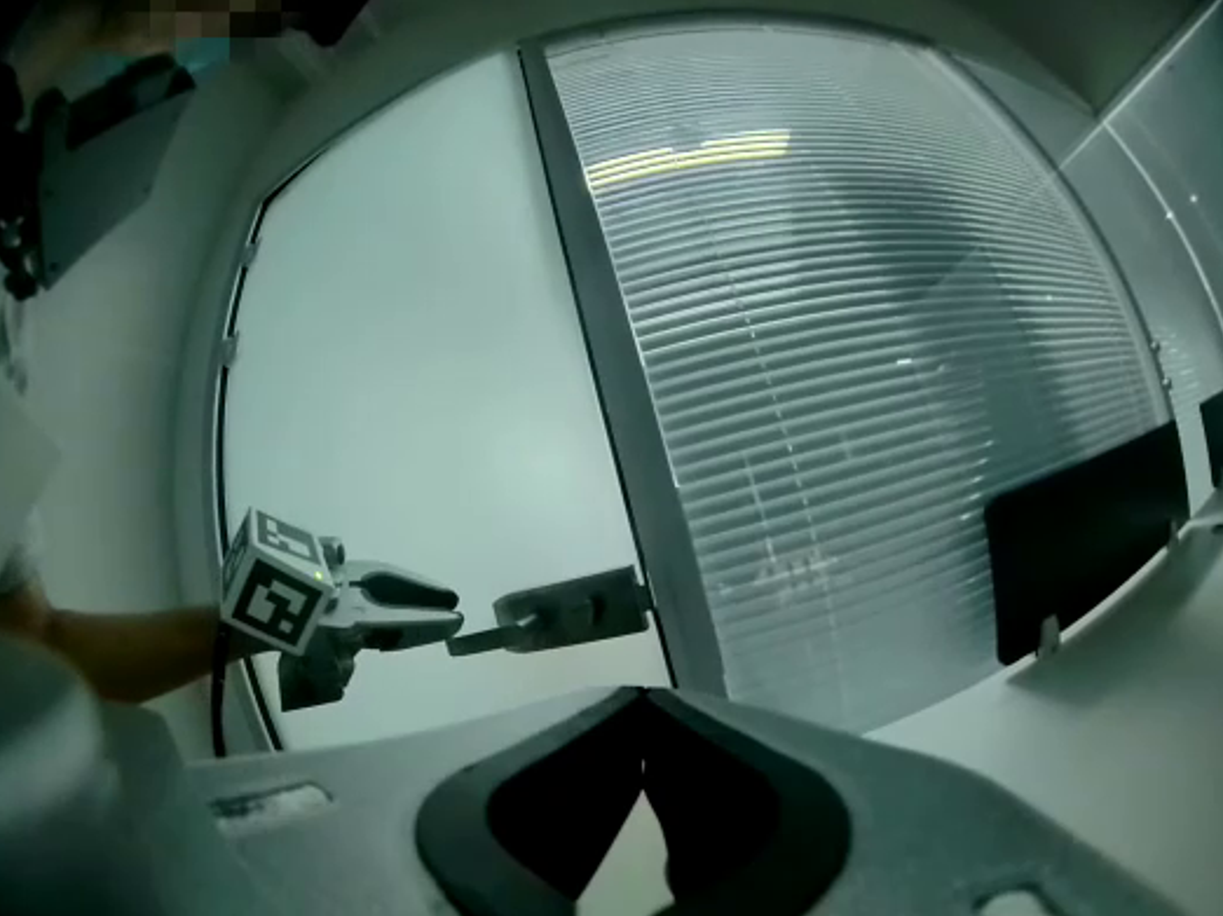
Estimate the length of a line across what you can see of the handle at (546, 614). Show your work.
Physical size ≈ 6.6 cm
Edges: (540, 587), (554, 647)
Size in pixels = √((554 - 540)² + (647 - 587)²) = 62 px
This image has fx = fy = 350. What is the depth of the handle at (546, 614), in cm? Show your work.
Distance = focal length × physical size / size in pixels = 350 × 6.6 / 62 = 37.3 cm
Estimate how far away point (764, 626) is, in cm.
39.9
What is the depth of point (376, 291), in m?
0.461
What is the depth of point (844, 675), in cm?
38.6
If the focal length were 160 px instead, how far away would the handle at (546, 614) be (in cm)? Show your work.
Distance = focal length × physical size / size in pixels = 160 × 6.6 / 62 = 17.0 cm
